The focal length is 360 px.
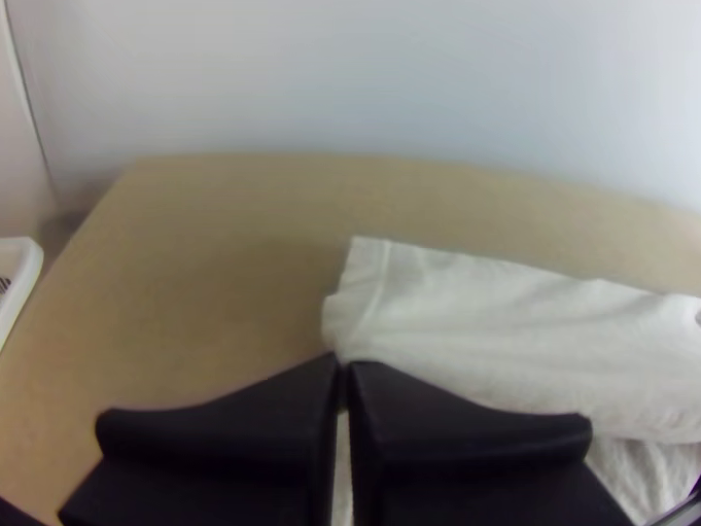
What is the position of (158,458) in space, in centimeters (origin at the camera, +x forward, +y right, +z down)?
(3.7, -2.6, 2.6)

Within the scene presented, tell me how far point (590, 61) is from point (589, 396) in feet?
1.277

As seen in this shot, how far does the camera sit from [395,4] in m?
0.307

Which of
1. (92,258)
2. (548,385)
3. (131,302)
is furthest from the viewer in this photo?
(92,258)

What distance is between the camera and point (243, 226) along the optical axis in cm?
25.5

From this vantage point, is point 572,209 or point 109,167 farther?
point 109,167

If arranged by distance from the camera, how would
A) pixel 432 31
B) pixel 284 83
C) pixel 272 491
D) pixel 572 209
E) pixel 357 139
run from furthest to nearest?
pixel 357 139 → pixel 284 83 → pixel 432 31 → pixel 572 209 → pixel 272 491

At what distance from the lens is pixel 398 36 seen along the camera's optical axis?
33.3cm

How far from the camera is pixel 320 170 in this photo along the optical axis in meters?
0.309

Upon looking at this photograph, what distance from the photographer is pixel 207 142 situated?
447 mm

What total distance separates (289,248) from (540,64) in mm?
361

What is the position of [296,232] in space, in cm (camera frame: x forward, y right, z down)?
(25.0, -3.8, -2.2)

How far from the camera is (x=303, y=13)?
322 millimetres

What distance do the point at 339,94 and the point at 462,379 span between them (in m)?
0.349

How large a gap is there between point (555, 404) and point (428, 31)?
14.61 inches

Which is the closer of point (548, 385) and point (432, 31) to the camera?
point (548, 385)

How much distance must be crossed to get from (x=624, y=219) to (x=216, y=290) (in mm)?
376

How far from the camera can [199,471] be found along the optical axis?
1.50 inches

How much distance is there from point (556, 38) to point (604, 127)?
145 millimetres

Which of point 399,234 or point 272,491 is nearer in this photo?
point 272,491

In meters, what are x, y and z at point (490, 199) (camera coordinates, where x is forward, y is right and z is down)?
(0.287, 0.121, -0.055)

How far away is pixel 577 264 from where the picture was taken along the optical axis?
0.771ft

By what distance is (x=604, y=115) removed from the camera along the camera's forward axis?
0.353 m
